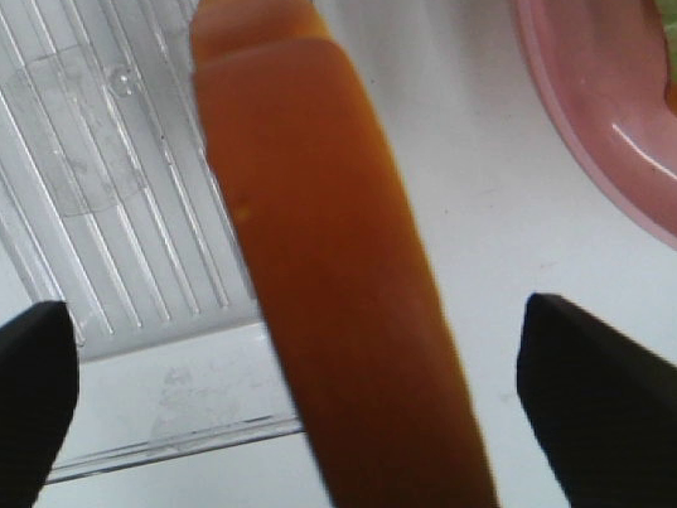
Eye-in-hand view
From the jaws, how far left or right is the plate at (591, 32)? 0.082 m right
Does the TCP fall short of the plate after 0.1 m along its heading? Nope
Q: Based on the wrist camera image, which vertical direction must the end effector shift to point directly at the plate? Up
